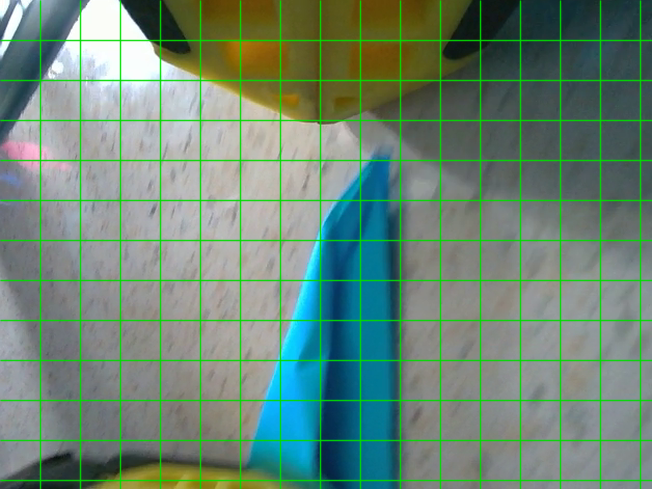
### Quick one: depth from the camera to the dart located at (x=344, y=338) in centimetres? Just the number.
9.0

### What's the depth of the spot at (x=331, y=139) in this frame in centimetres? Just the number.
9.7

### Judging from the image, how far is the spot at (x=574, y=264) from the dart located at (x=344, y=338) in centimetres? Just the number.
4.7

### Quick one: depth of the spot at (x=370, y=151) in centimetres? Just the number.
9.1

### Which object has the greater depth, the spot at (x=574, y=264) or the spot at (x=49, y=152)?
spot at (x=49, y=152)

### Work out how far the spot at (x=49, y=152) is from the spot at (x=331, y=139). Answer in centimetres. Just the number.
17.8

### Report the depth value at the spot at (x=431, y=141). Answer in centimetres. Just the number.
8.2

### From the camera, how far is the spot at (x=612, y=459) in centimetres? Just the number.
6.6

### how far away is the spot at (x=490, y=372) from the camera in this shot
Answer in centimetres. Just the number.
7.7

